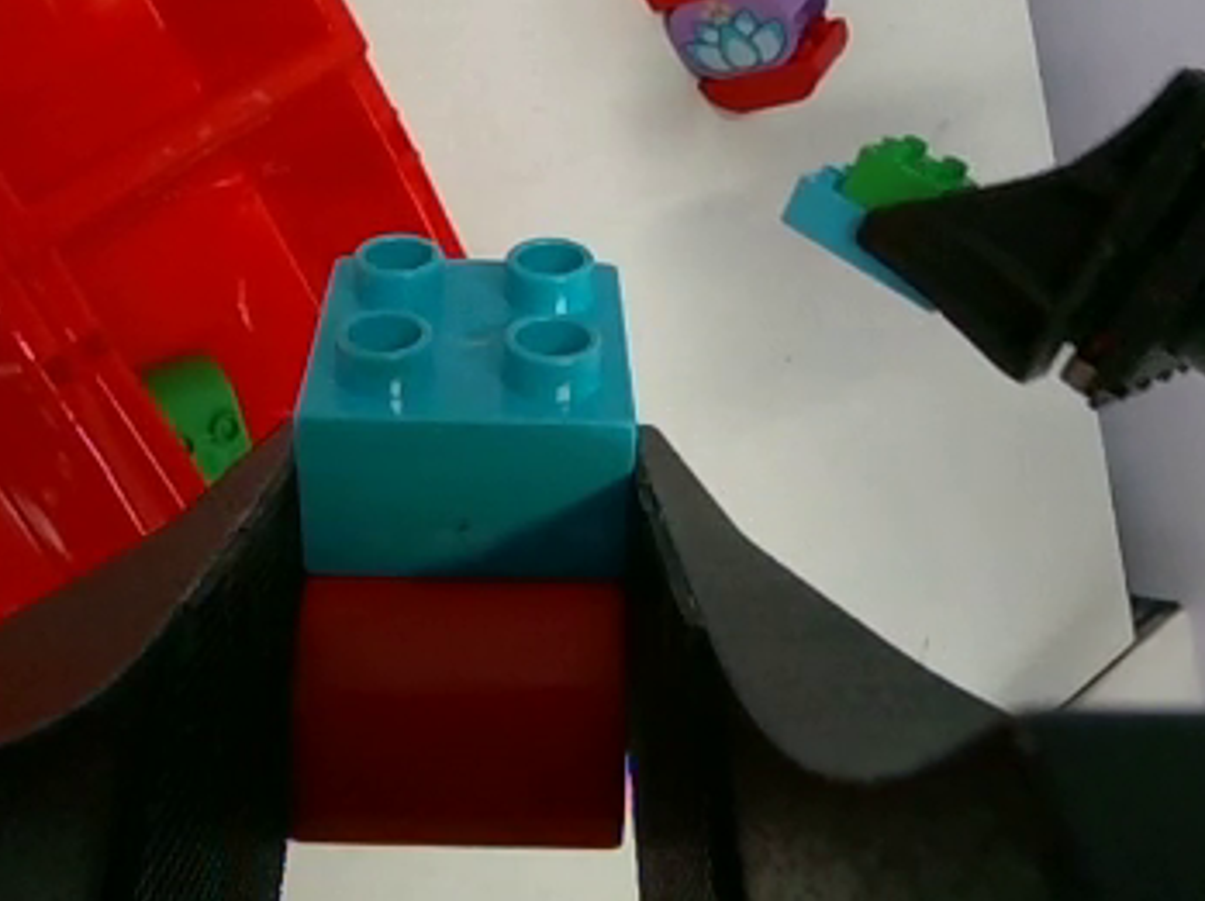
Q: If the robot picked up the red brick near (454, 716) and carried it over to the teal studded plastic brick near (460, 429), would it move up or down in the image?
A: up
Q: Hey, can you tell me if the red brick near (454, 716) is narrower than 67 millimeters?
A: yes
